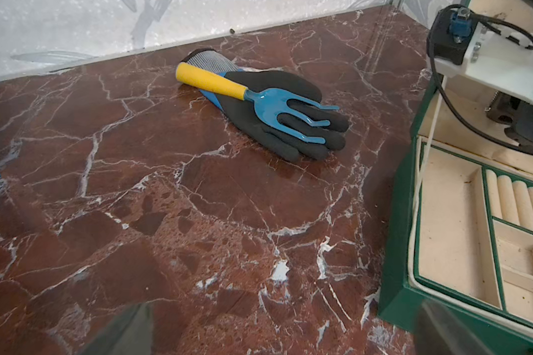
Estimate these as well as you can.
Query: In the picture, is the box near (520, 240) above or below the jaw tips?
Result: above
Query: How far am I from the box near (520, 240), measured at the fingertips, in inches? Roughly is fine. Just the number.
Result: 12
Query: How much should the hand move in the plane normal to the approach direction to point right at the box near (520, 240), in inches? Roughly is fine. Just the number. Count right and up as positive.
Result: (9, -5)
